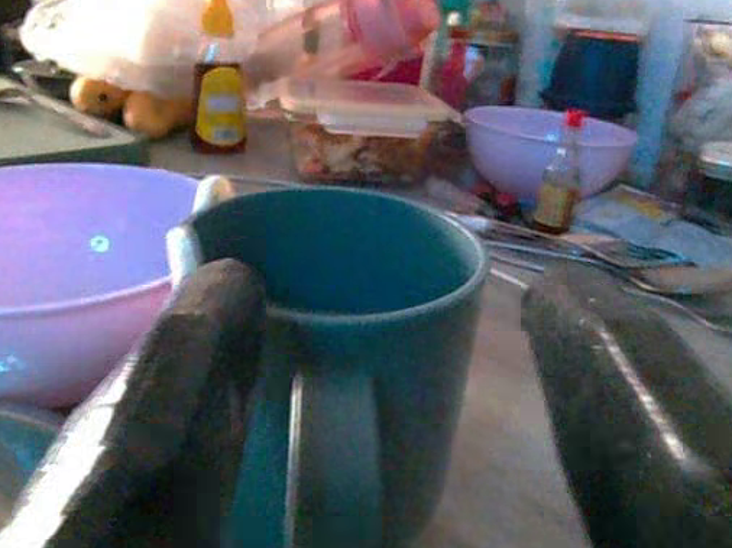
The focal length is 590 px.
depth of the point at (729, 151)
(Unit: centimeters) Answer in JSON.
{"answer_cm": 42}

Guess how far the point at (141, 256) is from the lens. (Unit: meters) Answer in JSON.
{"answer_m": 0.25}

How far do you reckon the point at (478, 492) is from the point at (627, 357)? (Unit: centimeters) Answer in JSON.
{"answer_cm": 14}

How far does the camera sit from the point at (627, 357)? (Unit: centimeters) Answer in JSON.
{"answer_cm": 7}

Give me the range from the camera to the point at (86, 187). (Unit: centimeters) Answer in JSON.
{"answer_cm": 26}

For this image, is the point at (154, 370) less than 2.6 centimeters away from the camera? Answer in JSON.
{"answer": false}

